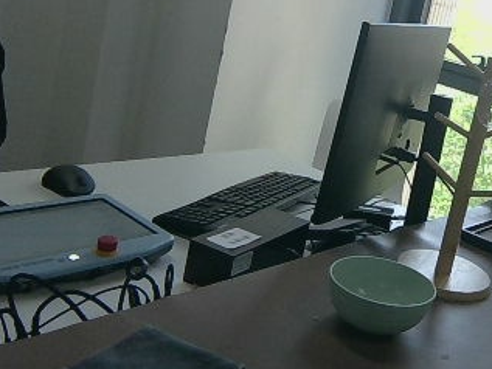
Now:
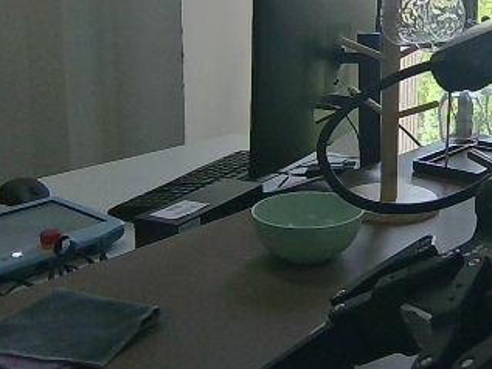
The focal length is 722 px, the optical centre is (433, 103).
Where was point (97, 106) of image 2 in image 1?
[125, 84]
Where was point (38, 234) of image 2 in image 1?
[95, 238]
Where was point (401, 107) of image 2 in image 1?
[474, 187]
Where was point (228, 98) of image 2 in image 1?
[255, 102]
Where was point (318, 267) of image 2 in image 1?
[385, 342]
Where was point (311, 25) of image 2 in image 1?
[393, 81]
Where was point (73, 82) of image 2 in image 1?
[108, 57]
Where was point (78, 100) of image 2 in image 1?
[108, 74]
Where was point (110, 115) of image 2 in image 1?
[136, 95]
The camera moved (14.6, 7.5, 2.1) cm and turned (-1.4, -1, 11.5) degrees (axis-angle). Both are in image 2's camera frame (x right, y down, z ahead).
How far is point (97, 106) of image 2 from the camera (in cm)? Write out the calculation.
Match in image 1: (125, 84)
Lens distortion: small
Without the rotation = (125, 84) rotated by (1.4, 1, -11.5) degrees = (140, 127)
Disparity in x = 140 - 97 = 43 px
Pixels from centre = 140 - 433 = -293 px
Depth = (focal length * move right - pixels from centre * move ahead) / disparity = (722 * 14.6 - (-293) * 2.1) / 43 = (10541.2 - (-615.3)) / 43 = 11156.5 / 43 = 259.5 cm
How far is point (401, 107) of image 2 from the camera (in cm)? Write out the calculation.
Match in image 1: (474, 187)
Lens distortion: small
Without the rotation = (474, 187) rotated by (1.4, 1, -11.5) degrees = (501, 158)
Disparity in x = 501 - 401 = 100 px
Pixels from centre = 501 - 433 = 68 px
Depth = (focal length * move right - pixels from centre * move ahead) / disparity = (722 * 14.6 - 68 * 2.1) / 100 = (10541.2 - 142.8) / 100 = 10398.4 / 100 = 104.0 cm
